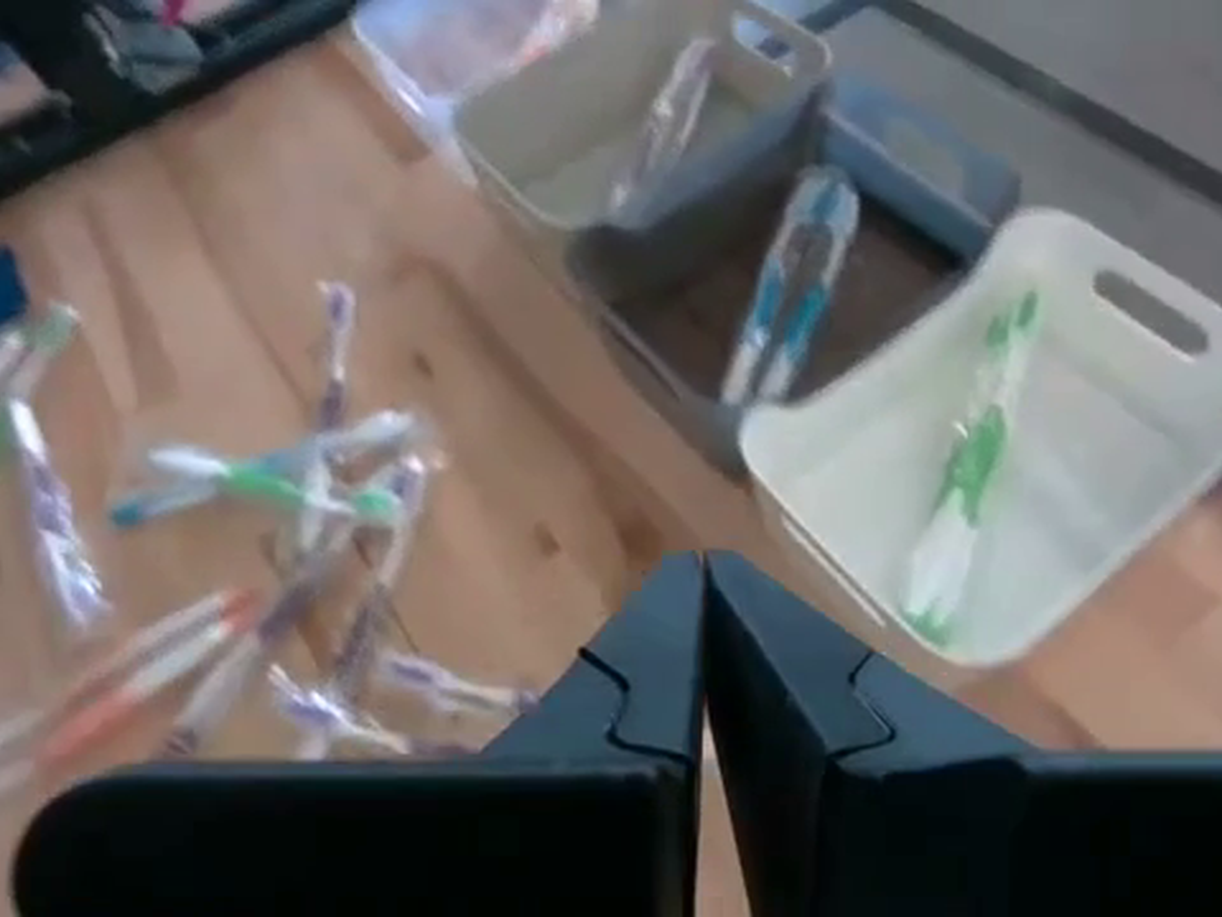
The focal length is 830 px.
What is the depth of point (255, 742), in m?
0.393
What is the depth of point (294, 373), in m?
0.505
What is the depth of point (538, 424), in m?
0.460
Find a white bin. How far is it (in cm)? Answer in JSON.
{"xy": [1141, 419], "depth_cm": 40.0}
